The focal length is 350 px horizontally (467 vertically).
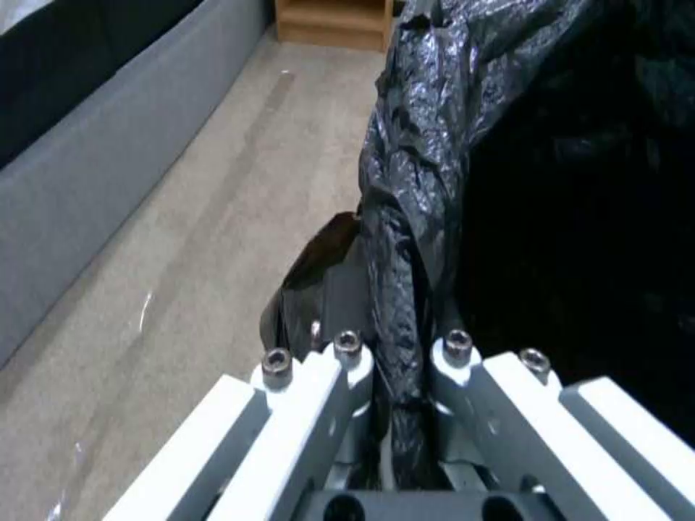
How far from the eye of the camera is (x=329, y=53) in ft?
4.104

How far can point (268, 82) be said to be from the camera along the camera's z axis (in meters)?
1.100

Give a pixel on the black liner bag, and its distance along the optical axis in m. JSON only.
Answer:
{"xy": [406, 238], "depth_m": 0.104}

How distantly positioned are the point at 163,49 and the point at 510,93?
2.800 ft

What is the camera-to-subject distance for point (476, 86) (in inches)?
4.91

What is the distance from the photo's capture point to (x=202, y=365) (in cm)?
54.2

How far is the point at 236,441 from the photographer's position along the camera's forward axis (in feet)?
0.240

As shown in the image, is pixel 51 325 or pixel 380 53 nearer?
pixel 51 325

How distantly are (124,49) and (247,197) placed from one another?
0.316 meters

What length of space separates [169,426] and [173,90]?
1.909 ft

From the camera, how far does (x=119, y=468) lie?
45.1 cm

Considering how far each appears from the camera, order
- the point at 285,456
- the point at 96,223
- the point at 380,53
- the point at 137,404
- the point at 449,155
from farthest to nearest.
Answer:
the point at 380,53 > the point at 96,223 > the point at 137,404 > the point at 449,155 > the point at 285,456

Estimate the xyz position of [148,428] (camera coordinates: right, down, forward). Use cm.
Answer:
(-27.5, 17.8, 48.3)

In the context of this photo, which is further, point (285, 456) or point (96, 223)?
point (96, 223)

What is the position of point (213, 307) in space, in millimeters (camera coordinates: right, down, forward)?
(-230, 64, 607)

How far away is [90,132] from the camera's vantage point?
604mm

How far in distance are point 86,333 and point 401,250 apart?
0.638m

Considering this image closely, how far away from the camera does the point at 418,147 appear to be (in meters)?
0.110
